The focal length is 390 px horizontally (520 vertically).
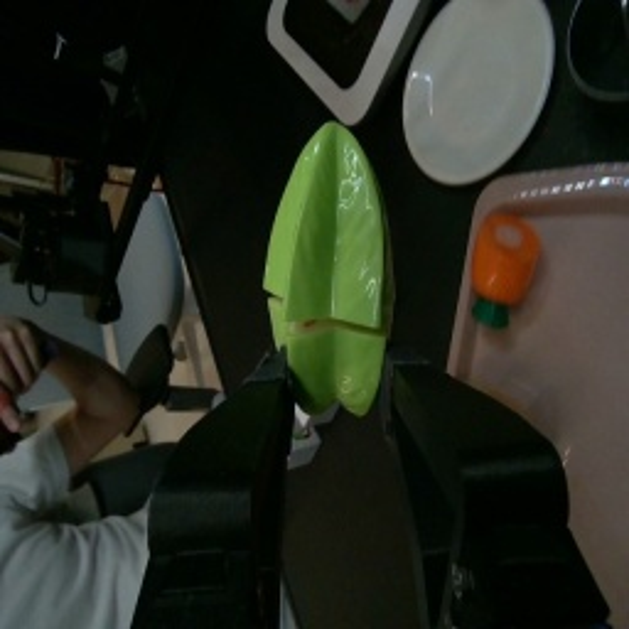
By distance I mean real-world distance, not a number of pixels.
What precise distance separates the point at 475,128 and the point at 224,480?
243 millimetres

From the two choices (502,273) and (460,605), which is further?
(502,273)

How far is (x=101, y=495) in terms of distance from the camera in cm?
63.6

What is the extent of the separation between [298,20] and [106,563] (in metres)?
0.57

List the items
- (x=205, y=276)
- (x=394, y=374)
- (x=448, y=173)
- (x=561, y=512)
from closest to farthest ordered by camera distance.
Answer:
(x=561, y=512)
(x=394, y=374)
(x=448, y=173)
(x=205, y=276)

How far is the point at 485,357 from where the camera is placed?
243mm

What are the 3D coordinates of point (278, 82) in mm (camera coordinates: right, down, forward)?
(-37, -185, 406)

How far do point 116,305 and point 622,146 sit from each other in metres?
0.75

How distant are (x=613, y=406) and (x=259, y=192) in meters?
0.34

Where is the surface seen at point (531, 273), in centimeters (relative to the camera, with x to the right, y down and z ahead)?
(12.1, -1.7, 21.2)

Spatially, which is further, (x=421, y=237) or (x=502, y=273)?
(x=421, y=237)

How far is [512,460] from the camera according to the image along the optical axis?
73 millimetres

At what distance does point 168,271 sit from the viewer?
978mm

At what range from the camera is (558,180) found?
21.1 centimetres

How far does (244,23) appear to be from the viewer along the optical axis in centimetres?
46.2

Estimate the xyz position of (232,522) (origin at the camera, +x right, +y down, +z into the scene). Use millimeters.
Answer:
(-15, 28, 71)

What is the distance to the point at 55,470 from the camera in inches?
23.66

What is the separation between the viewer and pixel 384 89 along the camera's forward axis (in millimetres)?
286

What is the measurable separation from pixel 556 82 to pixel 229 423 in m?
0.24

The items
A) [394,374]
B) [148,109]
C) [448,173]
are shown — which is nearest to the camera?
[394,374]

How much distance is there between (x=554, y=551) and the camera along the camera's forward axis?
0.226 feet

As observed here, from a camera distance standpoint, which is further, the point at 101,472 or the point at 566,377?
the point at 101,472

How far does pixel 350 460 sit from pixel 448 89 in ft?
0.72
